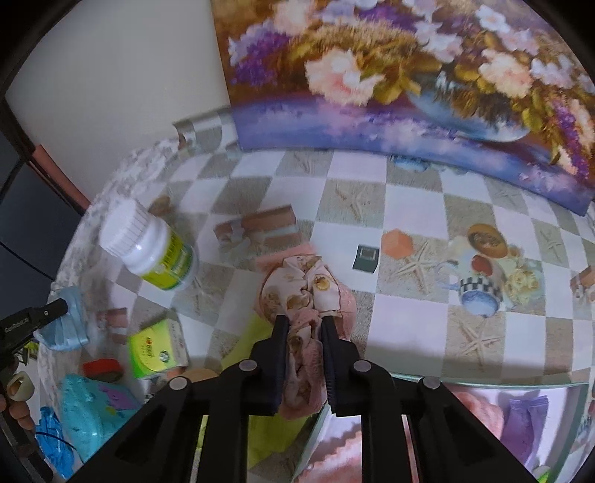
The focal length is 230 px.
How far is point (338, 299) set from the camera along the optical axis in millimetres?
130

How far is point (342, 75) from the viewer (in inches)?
7.42

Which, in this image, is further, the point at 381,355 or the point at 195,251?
the point at 195,251

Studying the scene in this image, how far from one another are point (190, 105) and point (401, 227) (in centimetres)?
46.8

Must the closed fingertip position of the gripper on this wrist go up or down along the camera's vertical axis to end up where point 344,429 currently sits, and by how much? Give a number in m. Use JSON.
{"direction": "down", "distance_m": 0.089}

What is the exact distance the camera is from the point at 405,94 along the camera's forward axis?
182mm

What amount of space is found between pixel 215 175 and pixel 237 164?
35 millimetres

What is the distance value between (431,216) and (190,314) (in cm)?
26.1

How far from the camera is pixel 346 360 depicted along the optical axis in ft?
0.281

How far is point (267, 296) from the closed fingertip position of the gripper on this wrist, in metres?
0.027

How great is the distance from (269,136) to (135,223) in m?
0.211

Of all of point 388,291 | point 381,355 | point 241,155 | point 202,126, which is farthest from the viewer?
point 202,126

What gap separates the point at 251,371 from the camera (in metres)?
0.075

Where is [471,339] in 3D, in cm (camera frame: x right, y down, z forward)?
(14.2, 6.5, 14.4)

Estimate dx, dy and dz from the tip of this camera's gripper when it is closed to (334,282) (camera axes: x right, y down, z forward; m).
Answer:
(0.018, -0.024, 0.004)

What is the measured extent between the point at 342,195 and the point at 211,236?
151 millimetres

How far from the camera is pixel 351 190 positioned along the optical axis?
231 mm

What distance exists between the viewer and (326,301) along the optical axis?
12.7cm

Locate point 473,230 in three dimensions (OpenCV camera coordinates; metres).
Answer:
(0.175, -0.032, 0.182)

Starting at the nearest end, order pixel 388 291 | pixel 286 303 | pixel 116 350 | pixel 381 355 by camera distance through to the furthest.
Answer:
pixel 286 303 → pixel 381 355 → pixel 388 291 → pixel 116 350

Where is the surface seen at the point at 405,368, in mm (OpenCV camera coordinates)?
(80, 82, 149)

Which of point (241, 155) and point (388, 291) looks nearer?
point (388, 291)

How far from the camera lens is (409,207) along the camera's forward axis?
208 millimetres

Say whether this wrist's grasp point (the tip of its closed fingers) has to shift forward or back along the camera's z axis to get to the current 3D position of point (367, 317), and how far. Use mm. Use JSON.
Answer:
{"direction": "forward", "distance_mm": 44}

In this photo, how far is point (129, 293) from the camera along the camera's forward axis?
23.5cm

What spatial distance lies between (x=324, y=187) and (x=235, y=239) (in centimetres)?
11.1
